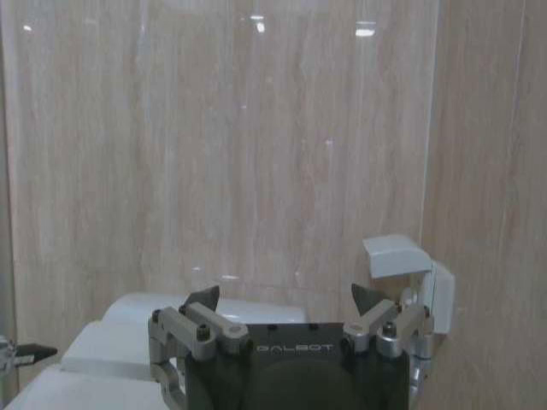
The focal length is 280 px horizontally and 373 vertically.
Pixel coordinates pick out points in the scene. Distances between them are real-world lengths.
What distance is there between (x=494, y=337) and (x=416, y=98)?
40.1 cm

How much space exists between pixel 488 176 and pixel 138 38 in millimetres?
759

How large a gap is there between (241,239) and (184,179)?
179 millimetres

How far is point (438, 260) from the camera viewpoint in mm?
574

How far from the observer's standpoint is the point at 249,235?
0.687 metres

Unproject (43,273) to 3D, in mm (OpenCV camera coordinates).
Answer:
(-623, 129, 742)

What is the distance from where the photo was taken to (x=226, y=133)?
2.200 ft

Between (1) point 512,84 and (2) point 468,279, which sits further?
(2) point 468,279

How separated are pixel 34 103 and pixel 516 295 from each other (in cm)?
104.1

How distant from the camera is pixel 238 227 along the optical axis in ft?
2.255

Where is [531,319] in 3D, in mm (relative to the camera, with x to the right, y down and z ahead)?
(324, 104, 353)

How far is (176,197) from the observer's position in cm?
69.4

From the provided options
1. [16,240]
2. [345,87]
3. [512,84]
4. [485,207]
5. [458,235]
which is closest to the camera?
[512,84]

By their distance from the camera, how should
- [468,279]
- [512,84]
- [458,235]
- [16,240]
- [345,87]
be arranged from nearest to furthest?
1. [512,84]
2. [468,279]
3. [458,235]
4. [345,87]
5. [16,240]

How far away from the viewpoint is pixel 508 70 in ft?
1.357

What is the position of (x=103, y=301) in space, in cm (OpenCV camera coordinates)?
(-45.3, 18.3, 73.0)

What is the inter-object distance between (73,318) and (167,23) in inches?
24.59

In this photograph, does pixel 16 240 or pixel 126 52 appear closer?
pixel 126 52

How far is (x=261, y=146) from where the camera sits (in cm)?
66.7

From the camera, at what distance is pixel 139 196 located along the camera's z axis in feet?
2.300

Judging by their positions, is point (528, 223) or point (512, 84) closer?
point (528, 223)

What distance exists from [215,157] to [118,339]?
35.5 centimetres

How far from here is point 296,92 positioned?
652mm
